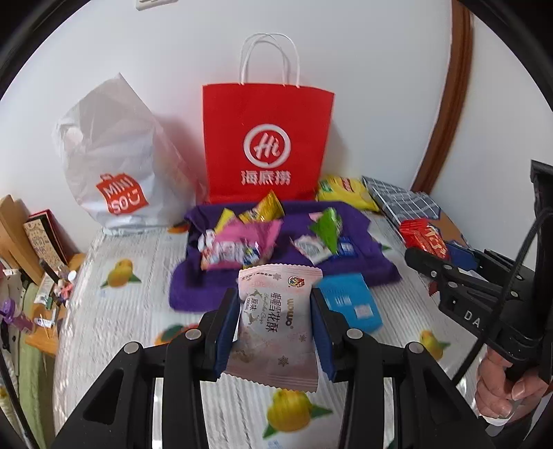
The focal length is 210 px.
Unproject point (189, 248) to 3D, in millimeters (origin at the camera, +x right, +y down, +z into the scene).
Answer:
(-133, 13, 318)

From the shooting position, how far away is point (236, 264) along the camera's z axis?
0.968 ft

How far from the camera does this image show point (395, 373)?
6.0cm

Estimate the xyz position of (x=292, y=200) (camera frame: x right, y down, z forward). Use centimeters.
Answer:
(4.1, -8.3, 44.3)

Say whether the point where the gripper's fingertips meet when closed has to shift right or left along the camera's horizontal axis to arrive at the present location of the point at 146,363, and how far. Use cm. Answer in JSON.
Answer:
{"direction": "left", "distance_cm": 4.8}

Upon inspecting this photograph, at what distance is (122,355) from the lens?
55 millimetres

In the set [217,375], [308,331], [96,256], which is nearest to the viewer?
[217,375]

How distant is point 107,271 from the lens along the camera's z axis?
304 millimetres

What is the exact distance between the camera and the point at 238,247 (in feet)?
0.95

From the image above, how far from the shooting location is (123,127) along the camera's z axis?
8.94 inches

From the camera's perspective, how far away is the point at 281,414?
7.35 inches

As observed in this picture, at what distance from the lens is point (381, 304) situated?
312 mm

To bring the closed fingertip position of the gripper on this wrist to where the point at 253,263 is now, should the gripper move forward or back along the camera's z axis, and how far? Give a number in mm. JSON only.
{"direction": "forward", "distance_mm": 169}

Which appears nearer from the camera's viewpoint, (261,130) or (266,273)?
(266,273)

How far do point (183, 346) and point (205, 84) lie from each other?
0.45 metres

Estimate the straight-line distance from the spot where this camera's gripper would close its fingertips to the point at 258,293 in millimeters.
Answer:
23

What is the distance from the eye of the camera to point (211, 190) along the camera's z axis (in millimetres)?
402

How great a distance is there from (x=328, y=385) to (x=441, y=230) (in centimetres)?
51.4

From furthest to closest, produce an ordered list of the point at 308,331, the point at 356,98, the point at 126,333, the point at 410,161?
the point at 410,161
the point at 356,98
the point at 126,333
the point at 308,331

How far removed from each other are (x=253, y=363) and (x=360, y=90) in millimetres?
562

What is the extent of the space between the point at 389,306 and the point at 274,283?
0.29m

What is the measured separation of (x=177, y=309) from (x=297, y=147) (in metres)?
0.34

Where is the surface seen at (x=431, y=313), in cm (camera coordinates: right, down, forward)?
(29.3, 13.6, 29.4)

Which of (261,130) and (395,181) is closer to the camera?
(261,130)

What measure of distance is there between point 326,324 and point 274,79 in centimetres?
45.6

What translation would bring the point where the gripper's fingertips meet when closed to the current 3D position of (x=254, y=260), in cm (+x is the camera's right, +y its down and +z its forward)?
(-2.6, -0.6, 17.0)

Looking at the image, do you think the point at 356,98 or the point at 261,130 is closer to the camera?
the point at 261,130
